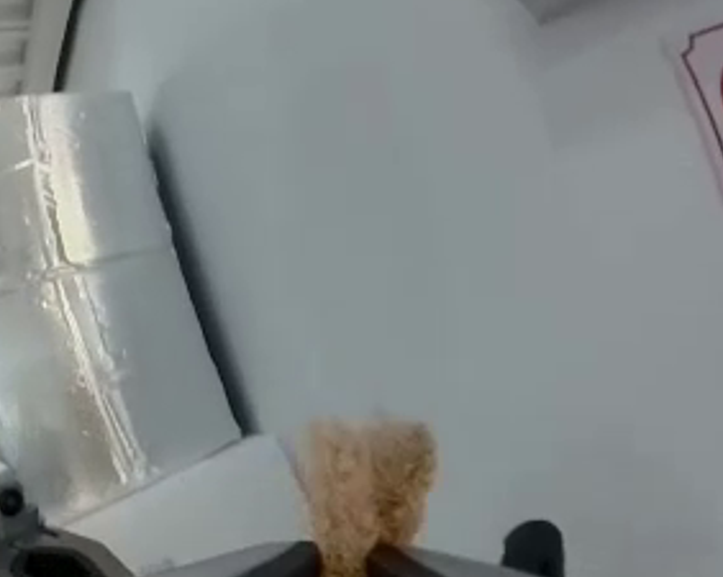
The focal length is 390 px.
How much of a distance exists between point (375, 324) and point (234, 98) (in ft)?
1.211

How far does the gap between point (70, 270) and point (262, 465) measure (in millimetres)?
412

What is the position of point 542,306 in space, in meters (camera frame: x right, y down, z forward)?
(0.146, 0.012, 0.298)

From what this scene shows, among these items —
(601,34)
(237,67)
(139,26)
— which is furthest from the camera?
(139,26)

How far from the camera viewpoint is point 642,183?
0.239m

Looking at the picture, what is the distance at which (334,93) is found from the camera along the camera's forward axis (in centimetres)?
39.5

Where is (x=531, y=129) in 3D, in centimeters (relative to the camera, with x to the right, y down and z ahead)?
(13.1, -12.5, 28.3)

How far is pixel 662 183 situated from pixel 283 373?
0.477 metres

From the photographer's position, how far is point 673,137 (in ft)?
0.722

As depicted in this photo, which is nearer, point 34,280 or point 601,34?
point 601,34

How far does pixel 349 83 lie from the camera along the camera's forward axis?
15.00 inches

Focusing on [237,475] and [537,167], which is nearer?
[537,167]

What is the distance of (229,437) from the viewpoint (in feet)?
1.892

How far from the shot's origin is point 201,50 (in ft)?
1.782

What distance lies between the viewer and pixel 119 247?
1.813ft

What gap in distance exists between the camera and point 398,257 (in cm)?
37.9

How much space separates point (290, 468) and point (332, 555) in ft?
1.672

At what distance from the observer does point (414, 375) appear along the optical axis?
38.8cm

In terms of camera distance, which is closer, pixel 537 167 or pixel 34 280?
pixel 537 167

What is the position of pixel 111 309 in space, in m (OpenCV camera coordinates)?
(-0.373, 0.022, 0.519)

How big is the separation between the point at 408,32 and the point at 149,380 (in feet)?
1.813

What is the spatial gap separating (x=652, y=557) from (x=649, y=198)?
0.970 feet

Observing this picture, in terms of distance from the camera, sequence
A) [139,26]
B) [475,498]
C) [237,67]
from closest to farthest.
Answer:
[475,498] → [237,67] → [139,26]
